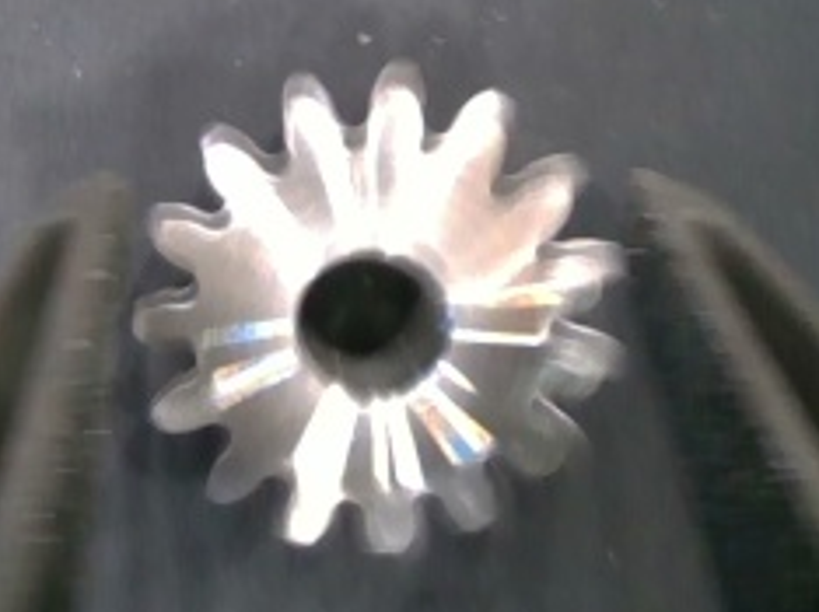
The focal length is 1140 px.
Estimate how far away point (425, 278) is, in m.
0.12
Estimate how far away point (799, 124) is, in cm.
14.4
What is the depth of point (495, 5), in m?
0.14
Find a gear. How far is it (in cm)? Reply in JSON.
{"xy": [449, 271], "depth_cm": 12.3}
